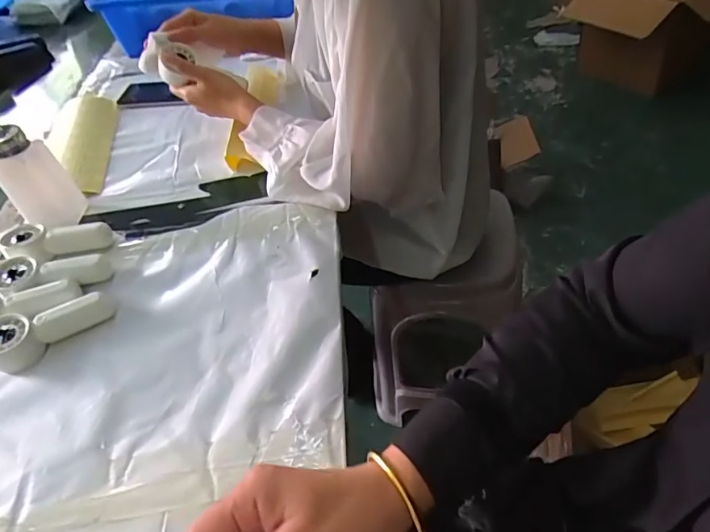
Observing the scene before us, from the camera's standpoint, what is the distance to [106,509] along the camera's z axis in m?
0.393

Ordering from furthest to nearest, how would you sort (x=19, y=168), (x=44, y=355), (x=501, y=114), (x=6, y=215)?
(x=501, y=114) > (x=6, y=215) > (x=19, y=168) > (x=44, y=355)

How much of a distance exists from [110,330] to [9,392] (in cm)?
9.5

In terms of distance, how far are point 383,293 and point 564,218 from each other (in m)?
0.941

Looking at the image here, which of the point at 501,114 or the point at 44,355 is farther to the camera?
the point at 501,114

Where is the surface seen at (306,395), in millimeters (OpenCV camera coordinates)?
(-40, 111, 432)

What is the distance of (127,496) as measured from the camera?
398 mm

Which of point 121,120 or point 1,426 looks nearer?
point 1,426

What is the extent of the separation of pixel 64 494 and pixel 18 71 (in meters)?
0.995

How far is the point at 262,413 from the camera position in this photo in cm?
42.6

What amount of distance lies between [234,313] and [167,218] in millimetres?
204

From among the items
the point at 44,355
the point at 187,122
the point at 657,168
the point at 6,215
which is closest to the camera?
the point at 44,355

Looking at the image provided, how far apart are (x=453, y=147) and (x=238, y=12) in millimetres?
573

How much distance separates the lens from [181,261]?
577mm

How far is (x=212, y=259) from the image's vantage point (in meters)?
0.570

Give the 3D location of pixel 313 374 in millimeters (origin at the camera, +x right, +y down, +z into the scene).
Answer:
(-36, 96, 445)

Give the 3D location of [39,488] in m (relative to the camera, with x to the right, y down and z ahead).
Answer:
(-0.245, 0.174, 0.410)

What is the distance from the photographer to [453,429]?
1.028 ft

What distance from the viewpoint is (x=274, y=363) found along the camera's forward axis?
46.0 cm

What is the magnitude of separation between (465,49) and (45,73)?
0.963 metres

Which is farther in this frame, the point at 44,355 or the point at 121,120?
the point at 121,120

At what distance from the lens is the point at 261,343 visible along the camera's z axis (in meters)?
0.478

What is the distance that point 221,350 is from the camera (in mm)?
483
